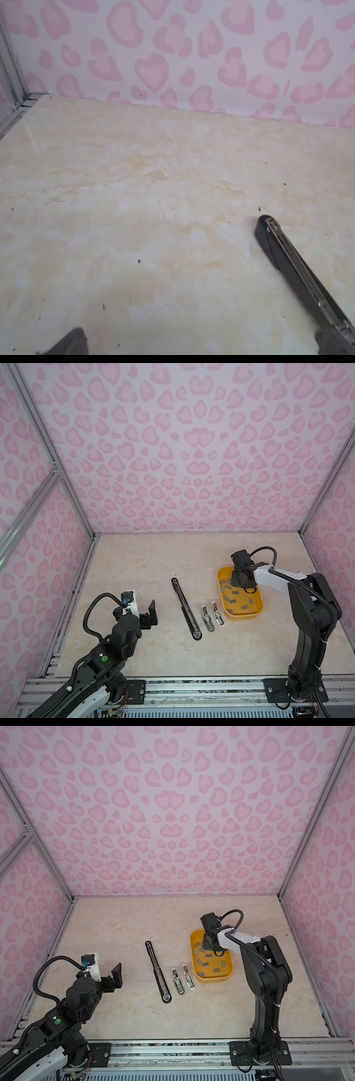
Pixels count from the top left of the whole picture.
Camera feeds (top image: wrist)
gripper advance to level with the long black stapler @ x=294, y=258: 16.3cm
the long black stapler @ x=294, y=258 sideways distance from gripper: right: 11.3cm
